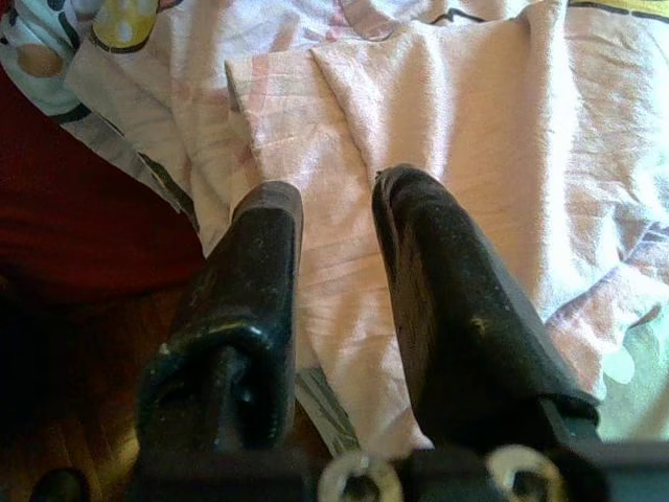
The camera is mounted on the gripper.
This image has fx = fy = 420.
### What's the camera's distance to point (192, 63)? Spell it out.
twenty-six centimetres

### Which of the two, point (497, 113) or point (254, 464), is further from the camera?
point (497, 113)

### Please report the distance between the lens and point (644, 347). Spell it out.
twenty-one centimetres

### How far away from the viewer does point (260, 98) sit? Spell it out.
twenty-three centimetres

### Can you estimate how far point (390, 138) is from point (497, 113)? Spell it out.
five centimetres

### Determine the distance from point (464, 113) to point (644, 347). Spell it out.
fifteen centimetres

